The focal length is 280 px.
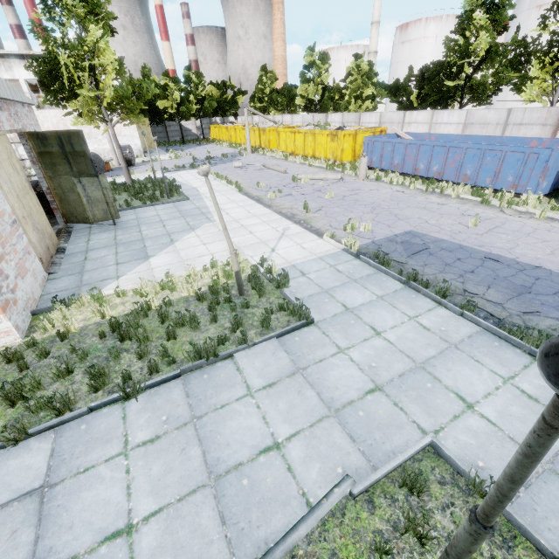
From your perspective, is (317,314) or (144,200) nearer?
(317,314)

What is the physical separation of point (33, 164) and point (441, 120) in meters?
27.1

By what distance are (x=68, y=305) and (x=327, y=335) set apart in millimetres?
6793

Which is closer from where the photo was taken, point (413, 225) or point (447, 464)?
point (447, 464)

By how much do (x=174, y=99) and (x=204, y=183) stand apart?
3511 centimetres

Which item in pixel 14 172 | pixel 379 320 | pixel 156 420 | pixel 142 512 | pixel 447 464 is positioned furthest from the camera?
pixel 14 172

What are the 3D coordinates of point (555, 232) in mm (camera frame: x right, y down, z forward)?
(9998, -1695, 10141)

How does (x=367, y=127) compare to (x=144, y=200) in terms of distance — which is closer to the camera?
(x=144, y=200)

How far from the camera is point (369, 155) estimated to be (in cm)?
2133

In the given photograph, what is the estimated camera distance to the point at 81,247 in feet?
35.8

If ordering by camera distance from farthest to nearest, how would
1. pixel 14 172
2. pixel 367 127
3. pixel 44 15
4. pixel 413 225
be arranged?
1. pixel 367 127
2. pixel 44 15
3. pixel 413 225
4. pixel 14 172

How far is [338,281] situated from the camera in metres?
7.93

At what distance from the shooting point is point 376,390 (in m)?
4.83

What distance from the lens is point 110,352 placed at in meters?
5.64

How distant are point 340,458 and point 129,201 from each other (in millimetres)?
17676

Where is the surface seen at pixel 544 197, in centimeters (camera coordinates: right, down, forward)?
(1303, -401, 1373)

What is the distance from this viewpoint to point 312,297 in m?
7.32

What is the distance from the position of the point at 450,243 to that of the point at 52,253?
46.4 feet

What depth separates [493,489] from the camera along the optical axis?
76.4 inches

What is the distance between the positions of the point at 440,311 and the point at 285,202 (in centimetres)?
1043

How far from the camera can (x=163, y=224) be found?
12.9 meters

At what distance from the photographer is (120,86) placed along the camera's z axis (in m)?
17.5

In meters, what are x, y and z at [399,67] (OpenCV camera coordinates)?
(23.69, -41.77, 55.12)
